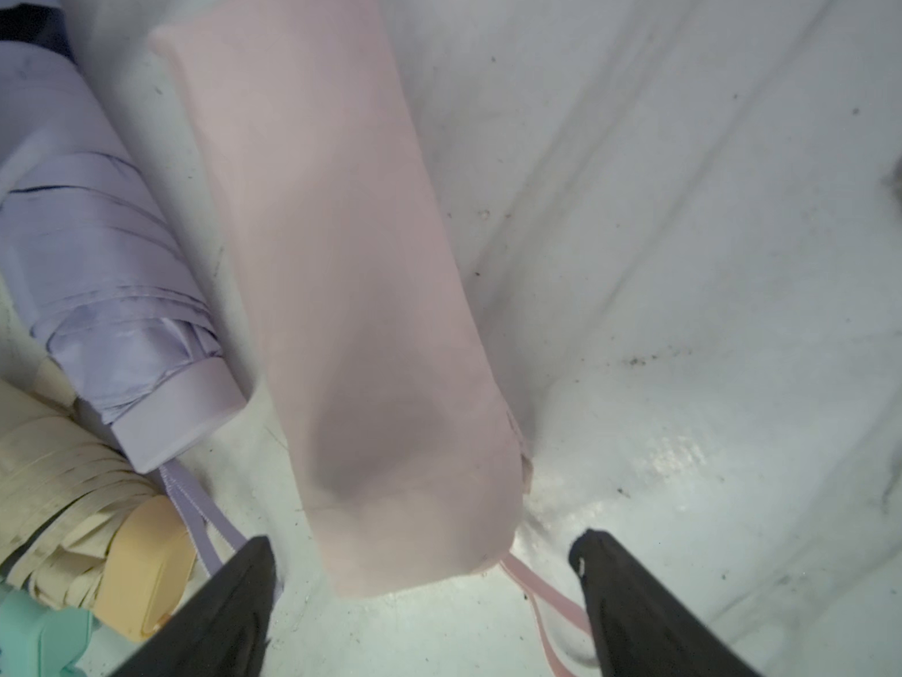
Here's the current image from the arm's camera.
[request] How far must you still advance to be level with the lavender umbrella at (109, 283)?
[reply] 7.0 centimetres
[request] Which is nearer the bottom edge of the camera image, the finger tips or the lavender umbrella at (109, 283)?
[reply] the finger tips
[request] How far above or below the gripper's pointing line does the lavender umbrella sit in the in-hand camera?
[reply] up 4.2 centimetres
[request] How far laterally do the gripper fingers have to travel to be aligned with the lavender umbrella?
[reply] left 11.6 centimetres
